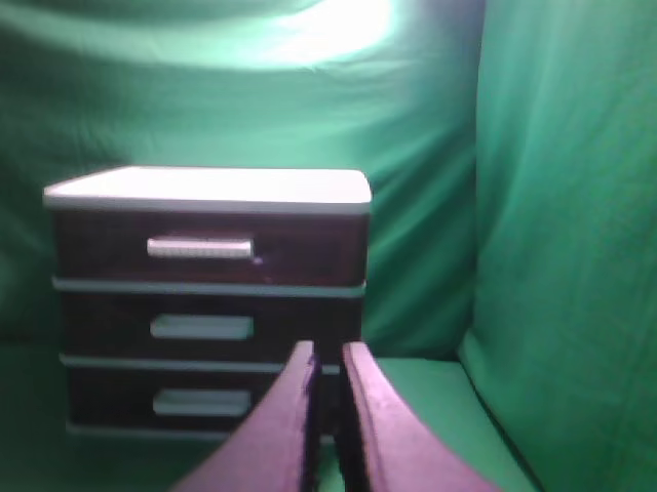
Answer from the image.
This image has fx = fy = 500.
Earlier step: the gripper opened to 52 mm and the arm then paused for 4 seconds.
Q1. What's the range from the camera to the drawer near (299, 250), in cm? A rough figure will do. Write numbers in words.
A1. fifty centimetres

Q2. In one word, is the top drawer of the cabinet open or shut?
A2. Shut

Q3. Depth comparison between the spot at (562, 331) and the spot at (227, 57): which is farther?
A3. the spot at (227, 57)

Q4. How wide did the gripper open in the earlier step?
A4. The gripper opened to 52 mm.

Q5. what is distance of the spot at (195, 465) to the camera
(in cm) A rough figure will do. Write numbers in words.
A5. fifty-two centimetres

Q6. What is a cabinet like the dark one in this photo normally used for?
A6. It is normally used for storing things in its drawers.

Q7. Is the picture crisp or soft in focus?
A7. The picture is soft and somewhat blurry.

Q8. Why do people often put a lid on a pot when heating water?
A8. A lid keeps the heat in, so the water boils faster.

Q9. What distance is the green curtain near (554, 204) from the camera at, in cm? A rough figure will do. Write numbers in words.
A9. forty-eight centimetres

